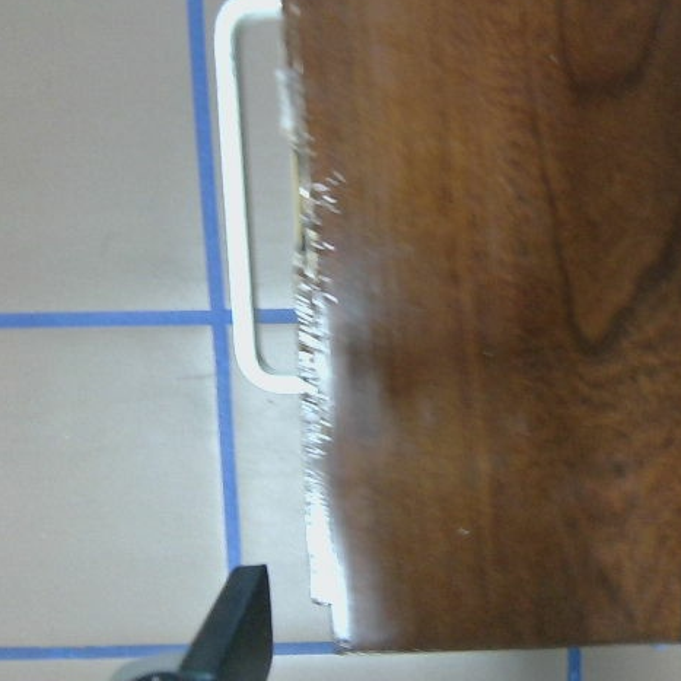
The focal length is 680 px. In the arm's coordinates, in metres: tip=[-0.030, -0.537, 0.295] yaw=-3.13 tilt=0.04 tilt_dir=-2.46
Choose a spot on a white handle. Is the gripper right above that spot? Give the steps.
White handle: pixel (251, 3)
Going straight down, the gripper lands at: (448, 466)
Gap right in the picture ≈ -0.075 m
Gap up in the picture ≈ 0.183 m
Picture right, in the arm's axes = (cos(yaw), sin(yaw)) = (cos(-3.13), sin(-3.13)) = (-1.000, -0.012)
Picture up, in the arm's axes = (-sin(yaw), cos(yaw)) = (0.012, -1.000)
Move = gap right · picture right + gap up · picture up = -0.075 · (-1.000, -0.012) + 0.183 · (0.012, -1.000) = (0.077, -0.182) m
Goal = tip + move = (-0.030, -0.537) + (0.077, -0.182) = (0.047, -0.719) m
Length of the move = √(0.077² + (-0.182)²) = 0.198 m
Lined up (within 0.02 m)? 0.198 ≥ 0.02, so no
